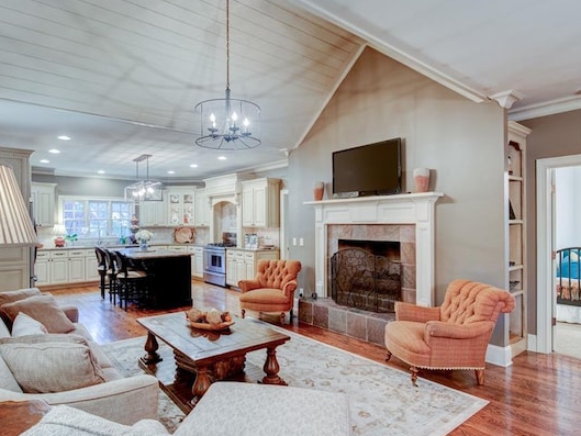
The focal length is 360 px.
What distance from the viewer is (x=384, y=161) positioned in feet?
15.0

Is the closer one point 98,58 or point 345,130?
point 98,58

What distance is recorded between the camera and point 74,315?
3.47 meters

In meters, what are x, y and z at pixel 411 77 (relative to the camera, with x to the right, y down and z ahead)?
(1.44, -1.69, 4.37)

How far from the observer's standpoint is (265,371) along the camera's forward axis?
304 centimetres

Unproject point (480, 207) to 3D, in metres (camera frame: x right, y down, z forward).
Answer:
(1.98, -0.11, 3.85)

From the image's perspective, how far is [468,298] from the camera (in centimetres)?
348

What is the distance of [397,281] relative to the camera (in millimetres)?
4525

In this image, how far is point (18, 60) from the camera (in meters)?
3.13

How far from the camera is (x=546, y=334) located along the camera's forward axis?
4123 mm

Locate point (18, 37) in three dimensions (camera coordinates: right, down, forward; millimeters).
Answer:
(-2349, -1553, 2927)

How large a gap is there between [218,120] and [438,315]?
149 inches

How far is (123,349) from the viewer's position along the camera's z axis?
12.8 ft

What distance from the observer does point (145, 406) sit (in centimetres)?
168

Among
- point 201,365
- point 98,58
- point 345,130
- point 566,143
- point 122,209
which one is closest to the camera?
point 201,365

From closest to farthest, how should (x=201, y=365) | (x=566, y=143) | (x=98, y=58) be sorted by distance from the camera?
1. (x=201, y=365)
2. (x=98, y=58)
3. (x=566, y=143)

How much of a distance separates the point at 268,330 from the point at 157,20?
296 centimetres

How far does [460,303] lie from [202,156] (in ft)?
17.3

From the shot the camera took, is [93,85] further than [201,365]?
Yes

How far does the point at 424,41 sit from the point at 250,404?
279 centimetres

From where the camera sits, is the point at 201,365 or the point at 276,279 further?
the point at 276,279

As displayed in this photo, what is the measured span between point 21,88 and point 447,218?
468cm

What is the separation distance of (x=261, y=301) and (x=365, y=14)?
369 centimetres
